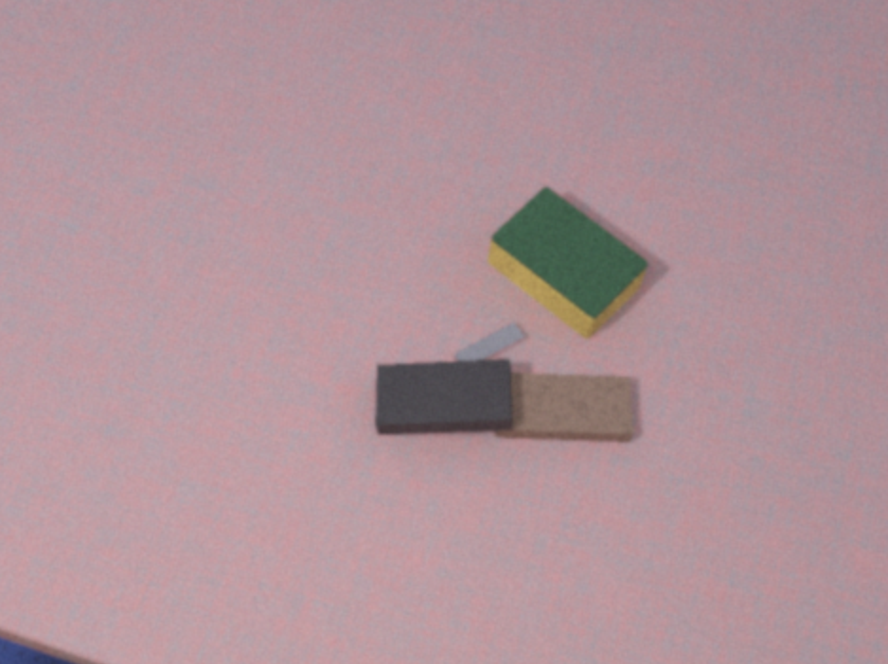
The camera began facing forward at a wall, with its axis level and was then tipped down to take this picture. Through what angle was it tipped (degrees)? 61 degrees
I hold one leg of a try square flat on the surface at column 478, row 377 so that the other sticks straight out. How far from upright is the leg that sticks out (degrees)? 10 degrees
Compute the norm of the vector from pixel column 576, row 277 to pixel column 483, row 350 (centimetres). 9.7 centimetres
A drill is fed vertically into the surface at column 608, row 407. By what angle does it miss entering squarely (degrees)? 0 degrees
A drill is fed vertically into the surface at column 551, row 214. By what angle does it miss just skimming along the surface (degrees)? 90 degrees
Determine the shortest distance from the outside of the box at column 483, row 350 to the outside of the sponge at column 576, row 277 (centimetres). 3.1 centimetres
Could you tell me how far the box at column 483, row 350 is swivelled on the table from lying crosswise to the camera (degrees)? 33 degrees
